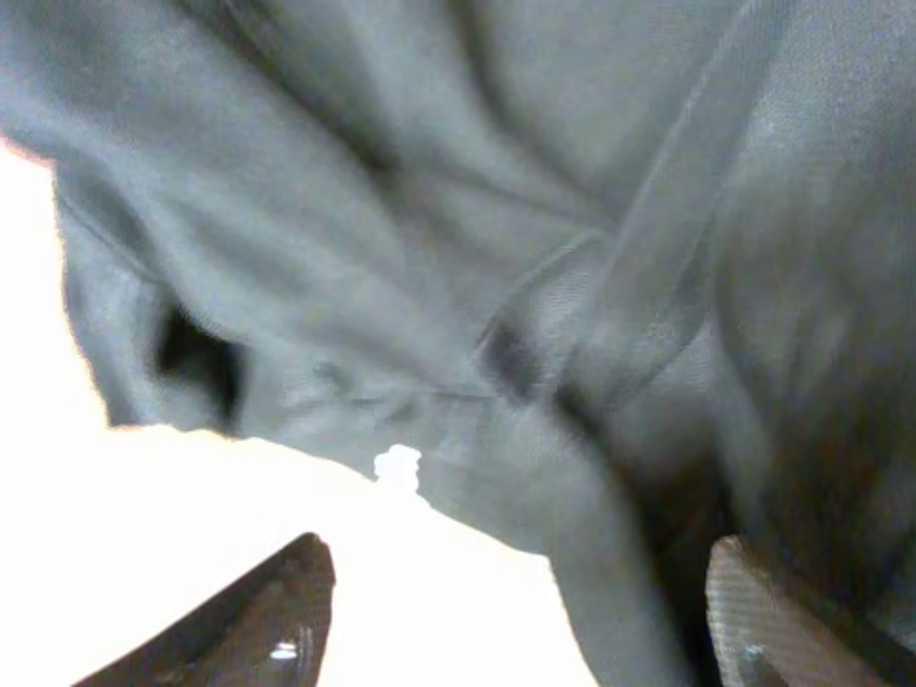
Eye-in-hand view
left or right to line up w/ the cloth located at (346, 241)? Left.
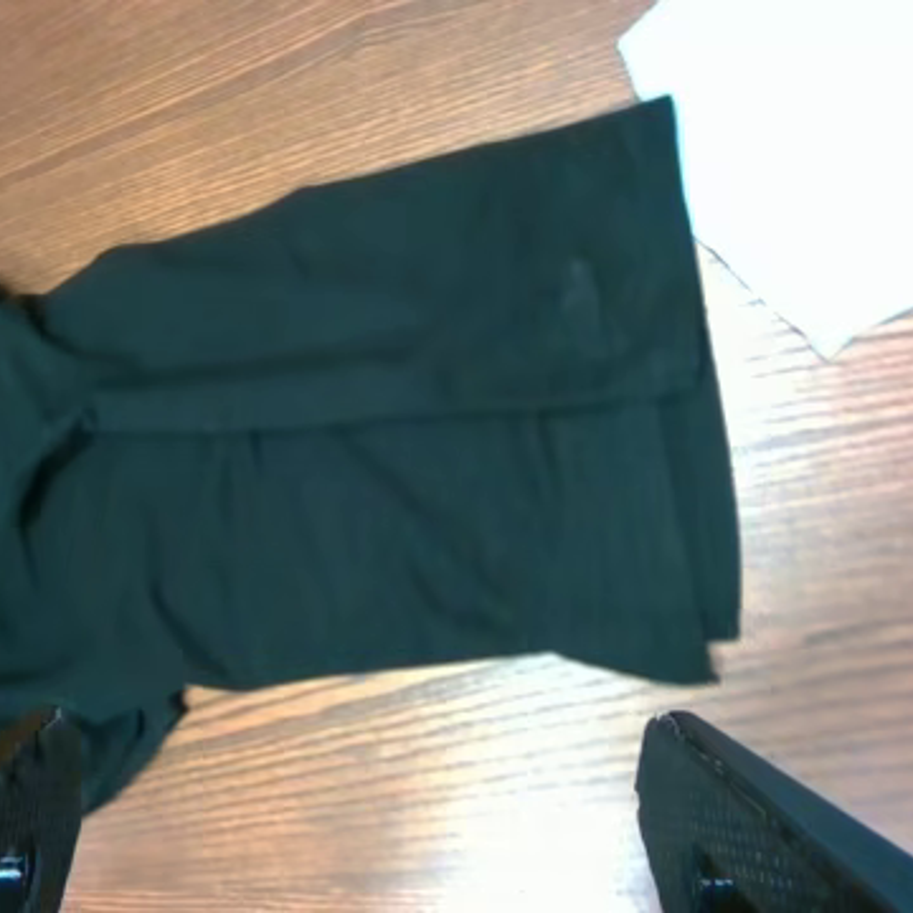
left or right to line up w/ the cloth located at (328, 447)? Left.
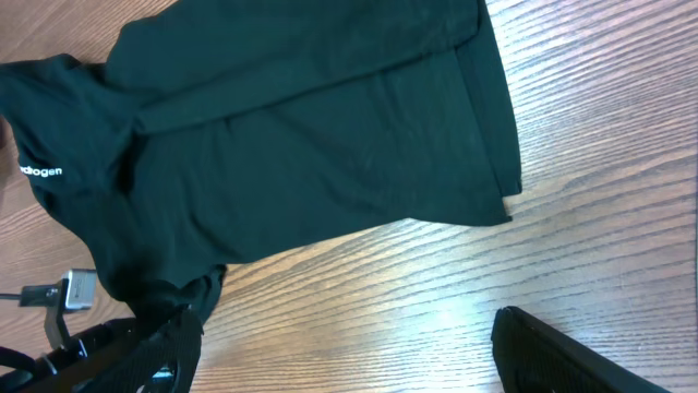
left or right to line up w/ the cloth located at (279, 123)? Left.
